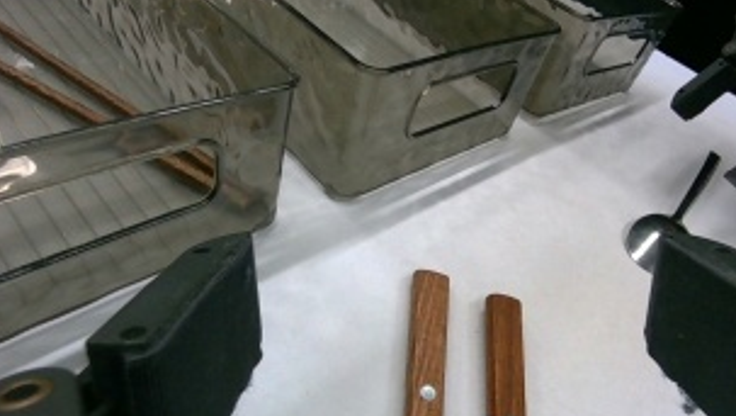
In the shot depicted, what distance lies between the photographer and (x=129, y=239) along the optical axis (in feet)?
0.63

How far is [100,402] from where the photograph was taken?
0.221ft

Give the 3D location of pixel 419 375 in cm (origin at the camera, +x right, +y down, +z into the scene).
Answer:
(2.0, 6.3, 19.6)

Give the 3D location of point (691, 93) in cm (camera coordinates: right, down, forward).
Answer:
(21.0, -7.4, 32.6)

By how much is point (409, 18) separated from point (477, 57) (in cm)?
15.0

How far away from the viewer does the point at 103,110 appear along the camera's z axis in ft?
0.91

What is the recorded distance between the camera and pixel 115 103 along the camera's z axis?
27.5 cm

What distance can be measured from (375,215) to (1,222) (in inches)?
6.11

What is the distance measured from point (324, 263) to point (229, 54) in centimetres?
9.8

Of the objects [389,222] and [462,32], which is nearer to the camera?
[389,222]

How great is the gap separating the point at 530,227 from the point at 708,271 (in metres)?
0.21

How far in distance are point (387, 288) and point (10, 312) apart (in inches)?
5.37

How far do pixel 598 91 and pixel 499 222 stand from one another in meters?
0.19

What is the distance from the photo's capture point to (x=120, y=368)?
0.214ft

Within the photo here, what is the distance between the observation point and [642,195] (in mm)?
334

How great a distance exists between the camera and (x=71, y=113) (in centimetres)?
26.7

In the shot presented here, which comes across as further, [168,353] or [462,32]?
[462,32]

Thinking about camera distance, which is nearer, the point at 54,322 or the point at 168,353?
the point at 168,353

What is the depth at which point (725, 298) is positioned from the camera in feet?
0.25

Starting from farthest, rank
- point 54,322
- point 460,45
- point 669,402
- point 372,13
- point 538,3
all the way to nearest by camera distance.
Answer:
point 372,13
point 460,45
point 538,3
point 669,402
point 54,322

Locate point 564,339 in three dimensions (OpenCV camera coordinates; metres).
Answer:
(0.091, 0.060, 0.234)

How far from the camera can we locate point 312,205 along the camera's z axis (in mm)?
264

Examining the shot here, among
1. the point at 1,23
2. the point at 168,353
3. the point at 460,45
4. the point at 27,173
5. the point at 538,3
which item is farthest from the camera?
the point at 460,45
